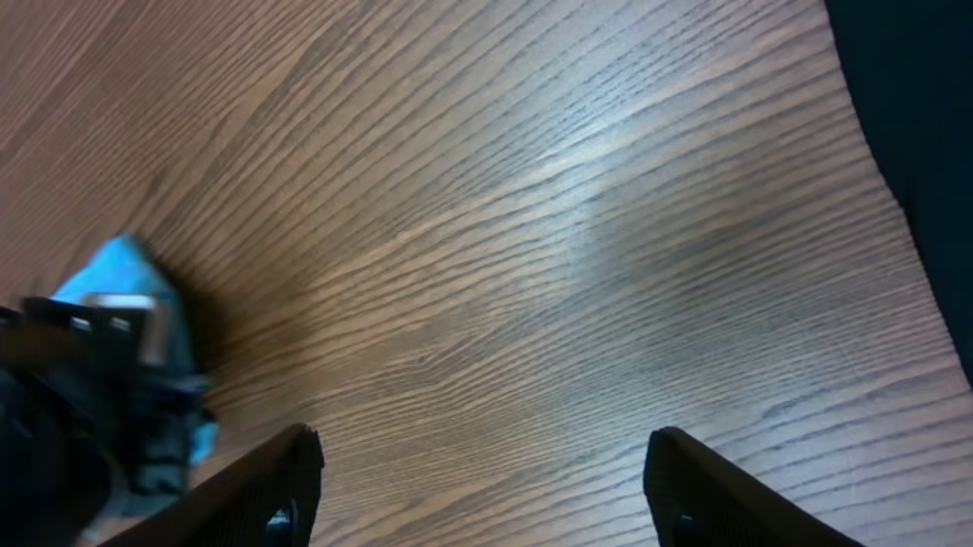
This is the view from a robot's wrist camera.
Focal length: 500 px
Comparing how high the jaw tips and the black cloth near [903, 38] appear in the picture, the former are lower.
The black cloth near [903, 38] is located 231 mm from the end effector's fingertips.
